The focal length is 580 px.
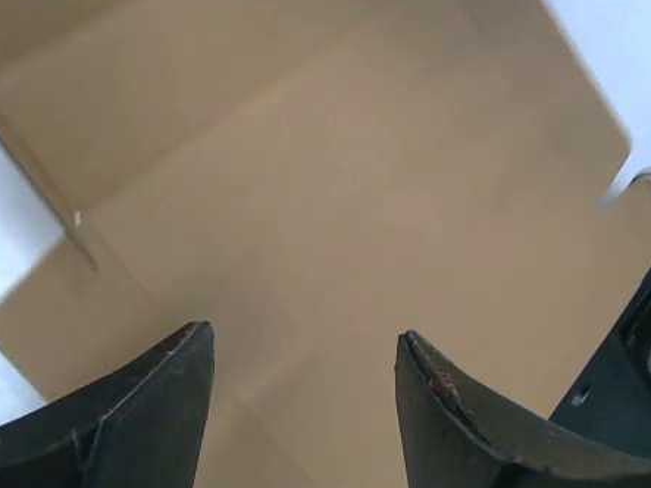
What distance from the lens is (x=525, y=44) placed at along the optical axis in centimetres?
38.8

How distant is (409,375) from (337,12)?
266 mm

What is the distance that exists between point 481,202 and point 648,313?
0.579 ft

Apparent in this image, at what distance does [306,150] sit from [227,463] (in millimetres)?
158

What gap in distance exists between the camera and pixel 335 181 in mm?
307

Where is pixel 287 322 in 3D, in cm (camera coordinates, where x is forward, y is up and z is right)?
(27.5, -3.8, -1.8)

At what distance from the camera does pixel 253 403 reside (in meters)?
0.260

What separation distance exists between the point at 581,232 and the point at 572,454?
13.07 inches

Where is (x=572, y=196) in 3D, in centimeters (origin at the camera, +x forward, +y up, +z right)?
(37.1, 3.0, 15.8)

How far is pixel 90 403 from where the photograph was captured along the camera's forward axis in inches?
3.54

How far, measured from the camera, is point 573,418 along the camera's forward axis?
0.362 m

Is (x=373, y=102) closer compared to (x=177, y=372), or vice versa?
(x=177, y=372)

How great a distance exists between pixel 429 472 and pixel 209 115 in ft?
0.736

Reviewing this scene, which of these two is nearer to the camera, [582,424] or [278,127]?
[278,127]

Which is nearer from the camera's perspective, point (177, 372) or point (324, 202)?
point (177, 372)

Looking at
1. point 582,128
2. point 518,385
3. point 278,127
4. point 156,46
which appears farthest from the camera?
point 582,128

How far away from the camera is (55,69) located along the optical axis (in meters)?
0.252

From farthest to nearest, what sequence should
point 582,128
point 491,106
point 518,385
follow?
1. point 582,128
2. point 491,106
3. point 518,385

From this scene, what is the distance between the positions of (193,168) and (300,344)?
97 millimetres

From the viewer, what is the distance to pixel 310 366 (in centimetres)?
27.6

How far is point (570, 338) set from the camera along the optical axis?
352 millimetres

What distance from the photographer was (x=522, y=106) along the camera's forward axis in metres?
0.365

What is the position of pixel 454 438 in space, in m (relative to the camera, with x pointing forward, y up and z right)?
(0.079, -0.027, 0.018)
